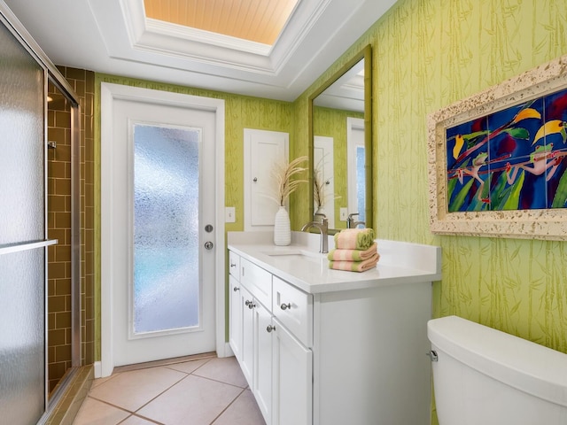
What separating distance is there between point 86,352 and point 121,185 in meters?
1.17

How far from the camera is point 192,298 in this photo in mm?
2352

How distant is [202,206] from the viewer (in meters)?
2.37

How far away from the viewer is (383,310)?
113 cm

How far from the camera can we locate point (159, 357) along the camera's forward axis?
89.4 inches

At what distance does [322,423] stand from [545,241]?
2.99ft

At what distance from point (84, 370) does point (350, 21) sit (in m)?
2.65

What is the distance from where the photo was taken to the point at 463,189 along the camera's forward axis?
1.10m

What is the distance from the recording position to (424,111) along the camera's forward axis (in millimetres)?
1273

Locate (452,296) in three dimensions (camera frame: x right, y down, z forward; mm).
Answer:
(649, 322, 1155)

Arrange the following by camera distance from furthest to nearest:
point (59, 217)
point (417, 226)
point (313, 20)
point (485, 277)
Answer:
point (59, 217) → point (313, 20) → point (417, 226) → point (485, 277)

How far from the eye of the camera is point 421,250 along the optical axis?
1268 mm

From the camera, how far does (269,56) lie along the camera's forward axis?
2.02m

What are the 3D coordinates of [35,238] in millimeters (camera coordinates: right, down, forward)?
(-1125, 119, 1364)

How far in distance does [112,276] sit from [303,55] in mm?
1994

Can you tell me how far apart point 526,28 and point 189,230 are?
85.4 inches

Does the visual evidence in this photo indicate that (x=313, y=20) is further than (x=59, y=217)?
No

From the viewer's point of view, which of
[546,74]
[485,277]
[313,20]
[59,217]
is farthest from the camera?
[59,217]

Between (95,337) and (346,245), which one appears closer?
(346,245)

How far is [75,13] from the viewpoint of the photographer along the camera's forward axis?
4.84 ft

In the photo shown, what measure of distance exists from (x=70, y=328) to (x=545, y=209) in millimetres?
2554

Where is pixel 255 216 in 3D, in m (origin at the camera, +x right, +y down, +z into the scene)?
(-0.23, 0.03, 2.47)

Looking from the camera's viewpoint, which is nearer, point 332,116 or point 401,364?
point 401,364
